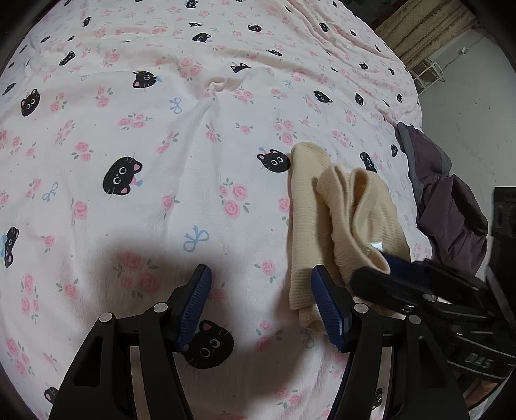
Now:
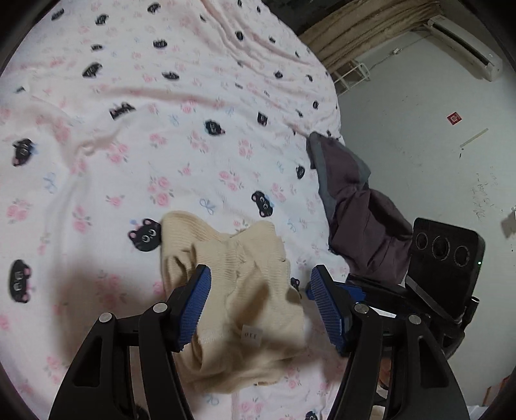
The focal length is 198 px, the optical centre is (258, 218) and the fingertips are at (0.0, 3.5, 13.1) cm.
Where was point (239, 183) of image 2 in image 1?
[349, 142]
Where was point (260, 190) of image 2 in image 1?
[366, 152]
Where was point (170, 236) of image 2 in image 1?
[302, 162]
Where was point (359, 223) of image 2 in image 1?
[443, 205]
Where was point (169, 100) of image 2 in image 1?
[280, 68]
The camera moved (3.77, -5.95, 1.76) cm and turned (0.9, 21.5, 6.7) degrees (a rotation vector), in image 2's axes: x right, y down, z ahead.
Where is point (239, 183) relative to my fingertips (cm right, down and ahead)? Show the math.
Match in image 1: (349, 142)
Lens distortion: too large to triangulate
Depth by eye ~ 23.2 cm
Right of the camera = (x - centre x) * depth / focal length = (239 - 258) * 23.2 / 198 = -2.2 cm
Down from the camera = (y - centre y) * depth / focal length = (183 - 218) * 23.2 / 198 = -4.1 cm
Offset = (right, down, depth) - fingertips = (-2.2, -4.1, 23.2) - (0.0, 3.5, 13.1) = (-2.2, -7.6, 10.1) cm
Is that point where the fingertips would close? no
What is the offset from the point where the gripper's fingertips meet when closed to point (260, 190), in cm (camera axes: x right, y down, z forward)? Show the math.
Match in image 1: (366, 152)
Lens distortion: too large to triangulate
Depth by eye ~ 24.6 cm
Right of the camera = (x - centre x) * depth / focal length = (260 - 258) * 24.6 / 198 = 0.2 cm
Down from the camera = (y - centre y) * depth / focal length = (190 - 218) * 24.6 / 198 = -3.5 cm
Offset = (right, down, depth) - fingertips = (0.2, -3.5, 24.6) - (0.0, 3.5, 13.1) = (0.2, -7.0, 11.5) cm
Is that point where the fingertips would close? no
